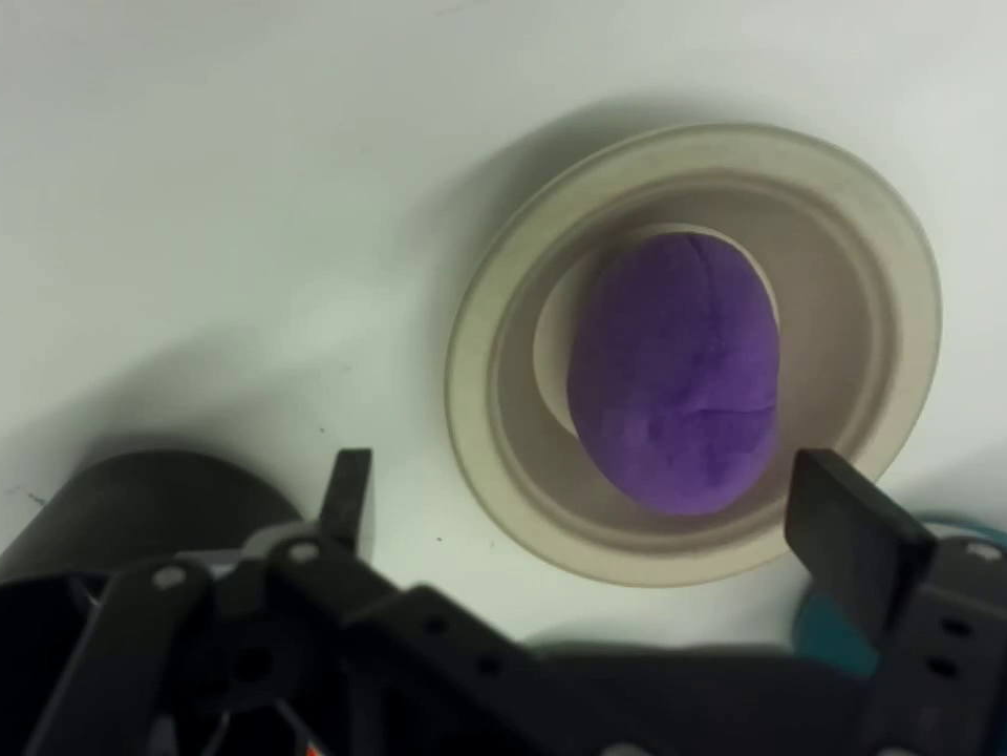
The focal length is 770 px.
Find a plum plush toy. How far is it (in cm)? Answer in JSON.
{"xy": [676, 378], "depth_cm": 21.7}
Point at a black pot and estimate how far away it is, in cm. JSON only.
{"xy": [138, 516], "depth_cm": 23.5}
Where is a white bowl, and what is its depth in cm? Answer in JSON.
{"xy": [652, 567], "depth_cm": 28.0}
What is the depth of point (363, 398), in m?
0.28
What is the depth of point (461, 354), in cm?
24.6
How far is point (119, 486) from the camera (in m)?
0.26
